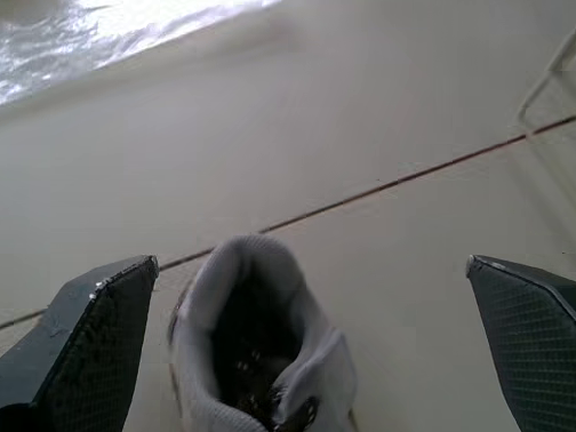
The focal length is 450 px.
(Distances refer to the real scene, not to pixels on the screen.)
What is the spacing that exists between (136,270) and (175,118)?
0.173 m

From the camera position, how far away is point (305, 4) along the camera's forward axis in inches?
11.50

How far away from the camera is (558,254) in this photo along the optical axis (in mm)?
219

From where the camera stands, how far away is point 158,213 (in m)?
0.217

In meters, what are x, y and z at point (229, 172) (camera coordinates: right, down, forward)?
(-0.030, -0.023, 0.233)

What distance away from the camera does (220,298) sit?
0.151 metres

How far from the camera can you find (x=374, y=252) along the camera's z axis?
0.215 m

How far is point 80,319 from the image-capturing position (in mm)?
66

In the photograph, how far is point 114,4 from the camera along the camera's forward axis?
0.918 ft

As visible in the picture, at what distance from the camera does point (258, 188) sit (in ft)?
0.753

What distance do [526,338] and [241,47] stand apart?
23.7cm

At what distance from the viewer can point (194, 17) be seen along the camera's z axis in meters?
0.279

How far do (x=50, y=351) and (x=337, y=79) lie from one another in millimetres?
237

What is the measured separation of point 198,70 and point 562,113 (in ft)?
0.676

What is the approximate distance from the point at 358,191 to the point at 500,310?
0.474 ft

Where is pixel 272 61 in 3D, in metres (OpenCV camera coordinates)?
(-0.009, -0.091, 0.269)

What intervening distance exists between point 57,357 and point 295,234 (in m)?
0.162

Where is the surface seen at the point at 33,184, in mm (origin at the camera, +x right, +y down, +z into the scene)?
(-127, -16, 220)
